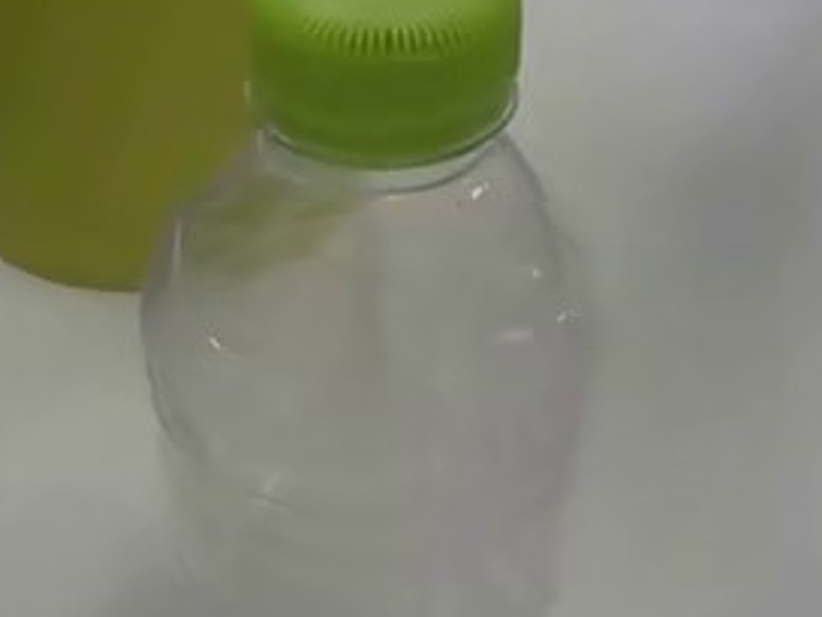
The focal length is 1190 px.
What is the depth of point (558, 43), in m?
0.519
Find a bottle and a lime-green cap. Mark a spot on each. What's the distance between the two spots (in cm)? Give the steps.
Bottle: at (368, 377), depth ≈ 14.5 cm
Lime-green cap: at (338, 43), depth ≈ 12.3 cm
Offset in the image plane ≈ 3.5 cm
Depth offset = 14.5 - 12.3 = 2.2 cm
Distance = √(offset in the image plane² + depth offset²) = √(3.5² + 2.2²) = 4.1 cm
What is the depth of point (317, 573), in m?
0.167
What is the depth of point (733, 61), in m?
0.506
